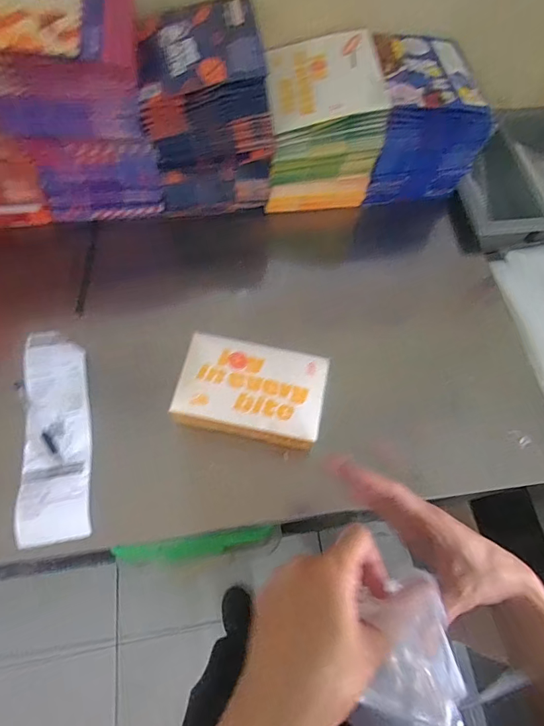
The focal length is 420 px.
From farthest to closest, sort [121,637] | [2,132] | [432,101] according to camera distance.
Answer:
[121,637] > [432,101] > [2,132]

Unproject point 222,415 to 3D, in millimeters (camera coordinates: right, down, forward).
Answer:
(-58, 62, 491)

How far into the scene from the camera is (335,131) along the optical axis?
58.6 centimetres

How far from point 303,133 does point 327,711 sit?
619 mm

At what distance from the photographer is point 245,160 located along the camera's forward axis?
1.982 feet

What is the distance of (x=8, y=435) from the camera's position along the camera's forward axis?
0.650m

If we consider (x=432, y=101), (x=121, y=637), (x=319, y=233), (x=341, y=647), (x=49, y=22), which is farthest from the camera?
(x=121, y=637)

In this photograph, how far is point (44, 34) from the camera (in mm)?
442

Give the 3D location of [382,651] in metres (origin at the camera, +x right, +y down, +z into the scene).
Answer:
(0.060, 0.157, 0.227)

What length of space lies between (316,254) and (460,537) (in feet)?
1.998

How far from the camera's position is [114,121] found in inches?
20.27

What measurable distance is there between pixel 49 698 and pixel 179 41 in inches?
60.51

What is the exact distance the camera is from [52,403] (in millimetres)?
545

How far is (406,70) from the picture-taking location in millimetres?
597

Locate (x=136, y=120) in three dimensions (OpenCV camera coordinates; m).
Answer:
(-0.170, -0.302, 0.521)

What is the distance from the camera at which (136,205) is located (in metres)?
0.649

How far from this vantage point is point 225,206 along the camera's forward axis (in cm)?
67.8

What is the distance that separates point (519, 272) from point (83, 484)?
723 mm

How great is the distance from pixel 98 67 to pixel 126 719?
1432mm

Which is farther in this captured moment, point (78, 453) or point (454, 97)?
point (454, 97)

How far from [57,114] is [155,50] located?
0.517ft

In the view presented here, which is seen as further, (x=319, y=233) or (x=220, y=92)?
(x=319, y=233)

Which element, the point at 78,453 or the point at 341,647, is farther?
the point at 78,453
